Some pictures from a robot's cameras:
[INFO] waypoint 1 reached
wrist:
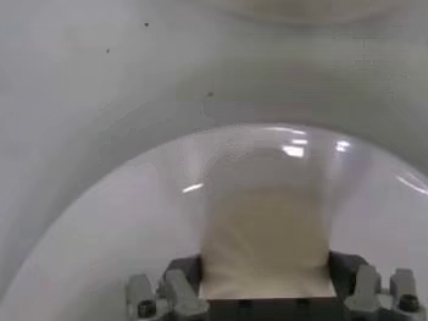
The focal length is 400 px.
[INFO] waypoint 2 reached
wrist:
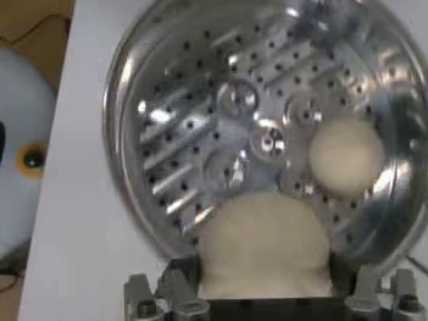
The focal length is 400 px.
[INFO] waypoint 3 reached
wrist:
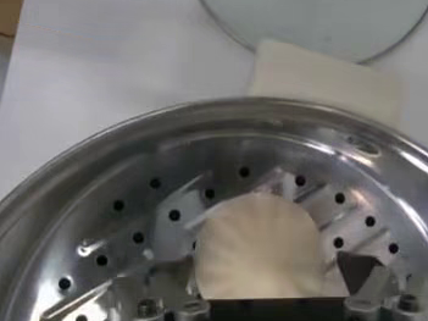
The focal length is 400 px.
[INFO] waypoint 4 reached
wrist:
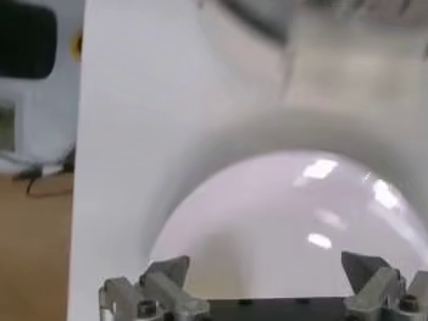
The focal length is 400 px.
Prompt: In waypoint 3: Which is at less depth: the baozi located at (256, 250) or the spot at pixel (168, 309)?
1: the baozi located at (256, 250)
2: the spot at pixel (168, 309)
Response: 2: the spot at pixel (168, 309)

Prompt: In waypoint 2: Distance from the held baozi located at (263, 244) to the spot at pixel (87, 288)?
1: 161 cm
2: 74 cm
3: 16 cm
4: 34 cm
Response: 4: 34 cm

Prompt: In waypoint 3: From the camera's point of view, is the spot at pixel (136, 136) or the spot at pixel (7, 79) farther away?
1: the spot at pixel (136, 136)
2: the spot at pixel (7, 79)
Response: 2: the spot at pixel (7, 79)

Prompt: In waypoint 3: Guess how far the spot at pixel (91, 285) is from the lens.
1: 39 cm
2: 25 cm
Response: 2: 25 cm

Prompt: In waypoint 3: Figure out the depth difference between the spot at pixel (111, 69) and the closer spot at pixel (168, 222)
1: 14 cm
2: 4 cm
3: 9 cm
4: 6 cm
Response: 1: 14 cm

